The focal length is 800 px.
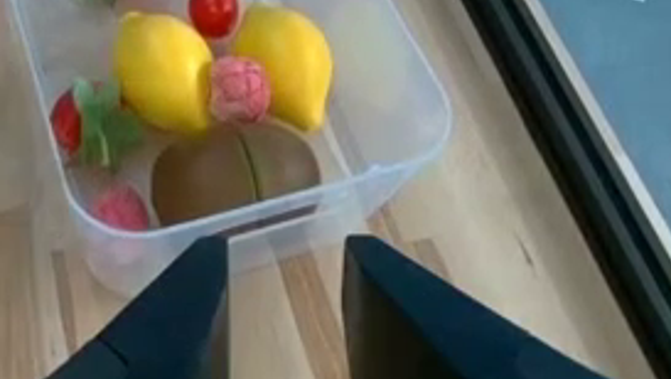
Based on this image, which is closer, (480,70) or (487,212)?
(487,212)

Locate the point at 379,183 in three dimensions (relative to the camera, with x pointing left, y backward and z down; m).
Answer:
(-0.015, -0.297, -0.003)

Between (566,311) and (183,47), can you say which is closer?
(183,47)

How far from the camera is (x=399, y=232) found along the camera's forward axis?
354 mm

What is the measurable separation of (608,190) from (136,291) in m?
0.211

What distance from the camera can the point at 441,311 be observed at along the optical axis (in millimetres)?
84

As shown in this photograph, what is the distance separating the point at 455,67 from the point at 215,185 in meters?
0.160

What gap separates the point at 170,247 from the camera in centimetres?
26.6

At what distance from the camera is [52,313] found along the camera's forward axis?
0.980ft

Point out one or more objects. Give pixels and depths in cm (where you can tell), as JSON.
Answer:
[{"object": "clear tupperware", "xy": [212, 33]}, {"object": "brown kiwi", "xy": [219, 175], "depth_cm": 29.8}]

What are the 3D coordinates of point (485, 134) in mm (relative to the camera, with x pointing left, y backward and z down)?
(-68, -389, -27)

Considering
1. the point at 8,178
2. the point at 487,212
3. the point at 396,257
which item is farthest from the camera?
the point at 487,212

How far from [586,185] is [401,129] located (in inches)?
3.71

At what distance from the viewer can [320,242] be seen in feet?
1.098

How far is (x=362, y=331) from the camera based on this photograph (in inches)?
3.77

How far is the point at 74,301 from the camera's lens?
303 millimetres

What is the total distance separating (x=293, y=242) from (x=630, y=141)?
4.382ft

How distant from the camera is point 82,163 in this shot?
0.327 meters
